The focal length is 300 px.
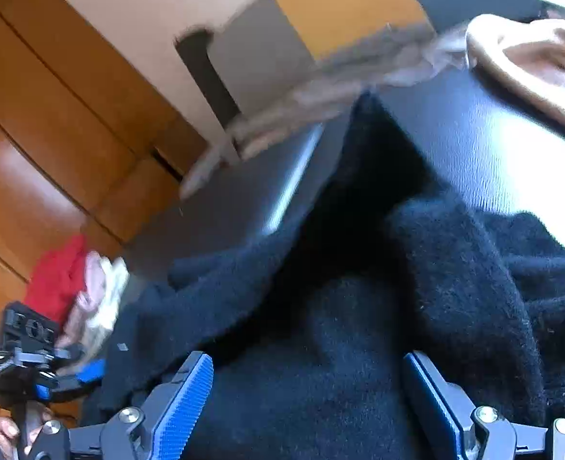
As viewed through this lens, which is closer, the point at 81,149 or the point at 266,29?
the point at 266,29

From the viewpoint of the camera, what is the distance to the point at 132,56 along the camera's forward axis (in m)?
1.31

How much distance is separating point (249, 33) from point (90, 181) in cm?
89.5

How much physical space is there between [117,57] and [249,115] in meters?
1.00

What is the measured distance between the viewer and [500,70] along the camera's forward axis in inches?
10.61

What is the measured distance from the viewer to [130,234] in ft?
3.98

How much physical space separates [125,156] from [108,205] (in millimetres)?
266

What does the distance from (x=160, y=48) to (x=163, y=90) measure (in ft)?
0.87

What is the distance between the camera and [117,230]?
3.857 feet

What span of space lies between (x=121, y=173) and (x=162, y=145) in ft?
0.98

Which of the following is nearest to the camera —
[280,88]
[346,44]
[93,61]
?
[346,44]

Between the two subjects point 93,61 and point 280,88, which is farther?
point 93,61

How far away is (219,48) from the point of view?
41.45 inches

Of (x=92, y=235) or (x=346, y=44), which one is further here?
(x=92, y=235)

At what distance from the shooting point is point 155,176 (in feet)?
4.50

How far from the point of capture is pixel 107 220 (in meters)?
1.15

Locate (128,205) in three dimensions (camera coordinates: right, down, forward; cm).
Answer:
(-70.9, -13.3, 123.7)

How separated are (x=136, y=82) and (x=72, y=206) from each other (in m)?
0.80

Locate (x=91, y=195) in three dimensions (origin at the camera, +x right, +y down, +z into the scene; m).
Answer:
(-0.841, -0.179, 1.108)

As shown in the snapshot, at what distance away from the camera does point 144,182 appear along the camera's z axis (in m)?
1.32

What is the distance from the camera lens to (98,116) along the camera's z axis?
1183mm

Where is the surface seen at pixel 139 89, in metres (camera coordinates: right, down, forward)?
(-0.801, -0.805, 1.385)

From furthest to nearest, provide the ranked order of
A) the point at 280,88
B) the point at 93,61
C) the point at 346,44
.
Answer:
the point at 93,61 → the point at 280,88 → the point at 346,44
